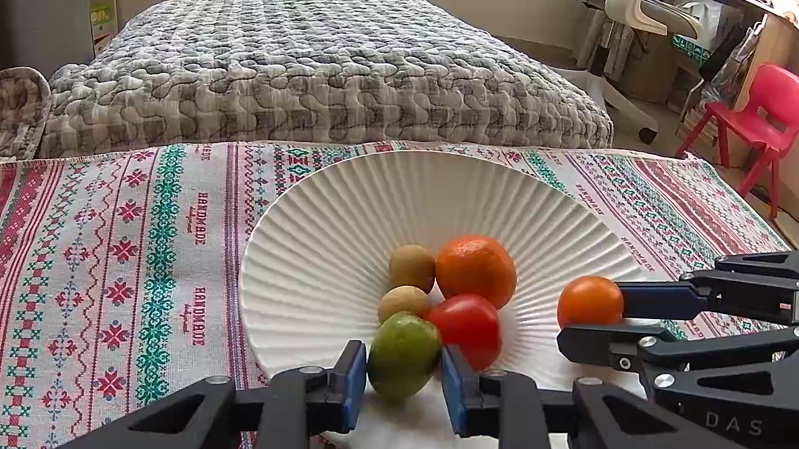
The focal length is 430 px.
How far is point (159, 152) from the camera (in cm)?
26.6
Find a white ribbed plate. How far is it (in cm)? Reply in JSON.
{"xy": [474, 195], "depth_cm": 27.3}
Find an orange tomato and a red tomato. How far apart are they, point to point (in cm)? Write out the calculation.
Orange tomato: at (589, 301), depth ≈ 17.7 cm
Red tomato: at (468, 324), depth ≈ 18.5 cm
Offset across the image ≈ 5.5 cm
Depth offset = 18.5 - 17.7 = 0.8 cm
Distance = sqrt(offset across the image^2 + depth offset^2) = sqrt(5.5^2 + 0.8^2) = 5.6 cm
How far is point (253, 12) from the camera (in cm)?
46.1
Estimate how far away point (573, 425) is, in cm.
8.9
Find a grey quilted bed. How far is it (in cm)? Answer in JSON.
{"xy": [313, 74], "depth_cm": 33.4}
